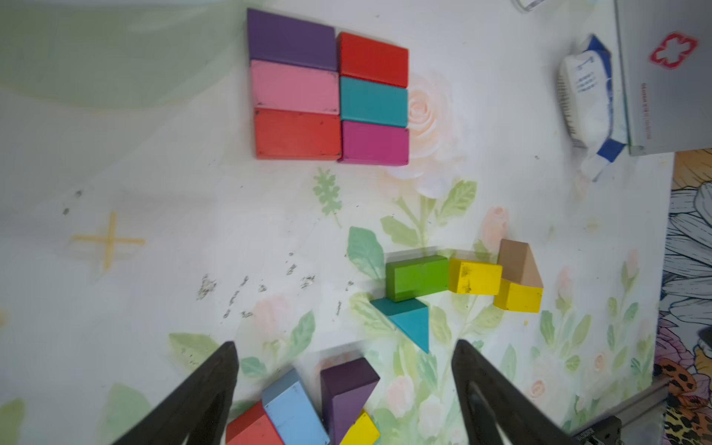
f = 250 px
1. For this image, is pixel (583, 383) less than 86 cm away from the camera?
Yep.
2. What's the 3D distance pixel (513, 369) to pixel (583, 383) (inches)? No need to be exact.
7 in.
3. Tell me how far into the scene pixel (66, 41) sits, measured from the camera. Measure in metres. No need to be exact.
0.14 m.
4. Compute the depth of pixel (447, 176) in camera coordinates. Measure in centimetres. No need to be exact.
25 cm.
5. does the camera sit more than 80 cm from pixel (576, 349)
Nope.
